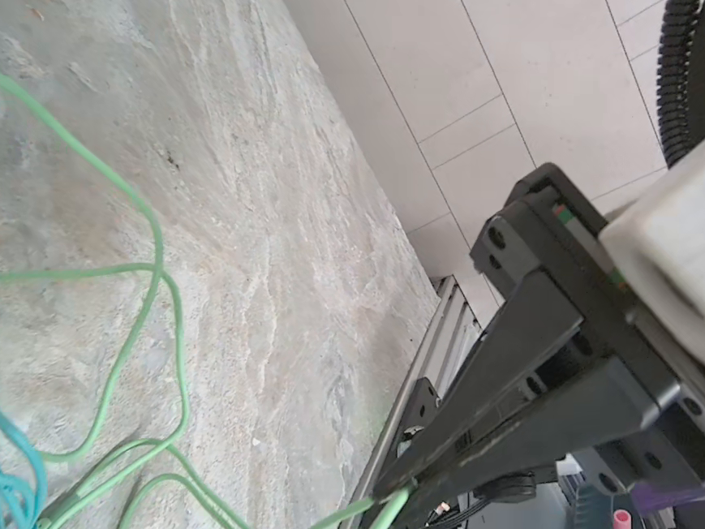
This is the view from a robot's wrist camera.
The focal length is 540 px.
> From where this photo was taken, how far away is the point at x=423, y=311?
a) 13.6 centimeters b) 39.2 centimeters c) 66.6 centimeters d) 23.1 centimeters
c
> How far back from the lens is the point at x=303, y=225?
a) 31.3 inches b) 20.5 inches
b
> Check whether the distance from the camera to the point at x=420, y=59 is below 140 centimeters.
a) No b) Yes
b
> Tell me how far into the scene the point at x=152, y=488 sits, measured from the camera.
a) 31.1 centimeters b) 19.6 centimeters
a
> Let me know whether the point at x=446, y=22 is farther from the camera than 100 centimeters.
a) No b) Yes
a
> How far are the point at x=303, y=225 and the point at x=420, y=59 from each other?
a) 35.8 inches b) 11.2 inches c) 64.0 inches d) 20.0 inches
b
